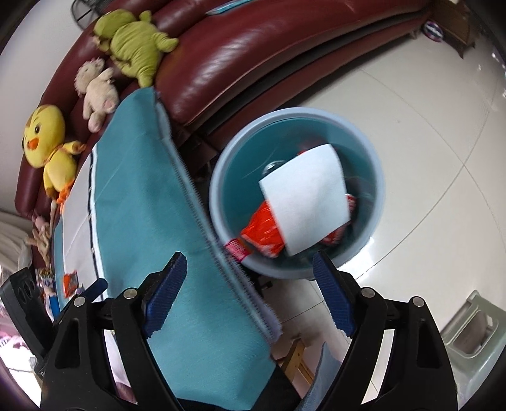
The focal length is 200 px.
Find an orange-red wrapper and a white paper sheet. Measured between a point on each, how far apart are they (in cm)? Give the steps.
Orange-red wrapper: at (262, 230), depth ~ 27.5 cm
White paper sheet: at (303, 202), depth ~ 27.6 cm
Offset across the image ~ 7.1 cm
Depth offset = 27.6 - 27.5 = 0.1 cm
Straight-line distance = sqrt(offset across the image**2 + depth offset**2) = sqrt(7.1**2 + 0.1**2) = 7.1 cm
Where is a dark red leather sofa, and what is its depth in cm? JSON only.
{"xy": [237, 53], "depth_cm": 40.7}
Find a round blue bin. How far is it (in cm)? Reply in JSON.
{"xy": [218, 202], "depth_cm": 27.5}
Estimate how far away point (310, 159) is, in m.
0.297
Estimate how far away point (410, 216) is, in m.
0.489
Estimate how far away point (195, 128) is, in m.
0.532
